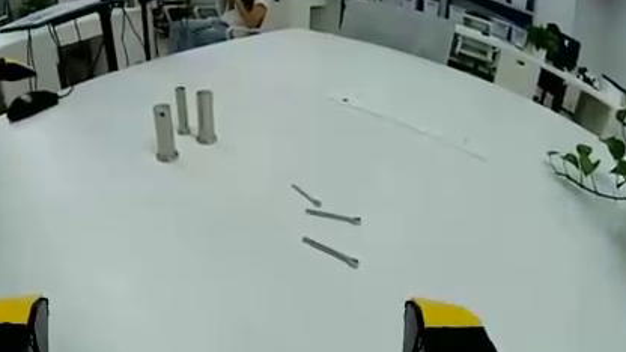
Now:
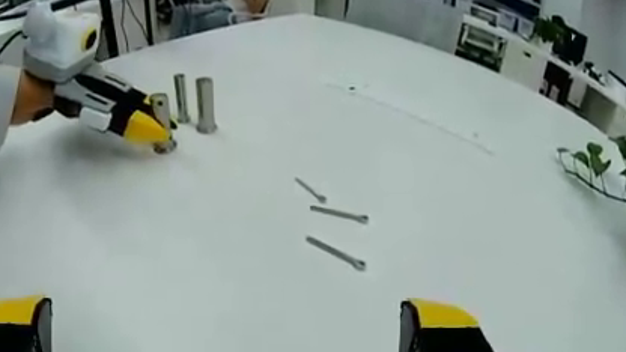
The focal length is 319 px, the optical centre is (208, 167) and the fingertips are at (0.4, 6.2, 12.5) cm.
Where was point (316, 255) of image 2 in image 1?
[311, 256]
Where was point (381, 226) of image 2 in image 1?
[373, 228]
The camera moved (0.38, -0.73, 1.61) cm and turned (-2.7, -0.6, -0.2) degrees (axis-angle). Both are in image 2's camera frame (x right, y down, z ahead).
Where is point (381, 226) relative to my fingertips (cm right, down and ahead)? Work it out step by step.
Same point in image 1: (373, 228)
Lens distortion: significant, but it mostly cancels in the depth
Corrected for the turn = (373, 228) rotated by (2.7, 0.6, 0.2) degrees = (376, 213)
Shift in y = 213 - 226 = -13 px
Pixels from centre = 213 - 167 = 46 px
Depth = (focal length · move down - pixels from centre · move ahead) / shift = (319 · (-0.73) - 46 · 1.61) / (-13) = (-232.87 - 74.06) / (-13) = -306.93 / (-13) = 23.6 cm
Right of the camera ≈ 14.5 cm
Down from the camera ≈ 4.9 cm
Offset = (right, down, depth) - fingertips = (14.5, 4.9, 23.6) - (0.4, 6.2, 12.5) = (14.1, -1.3, 11.1) cm
Between the fingers? no
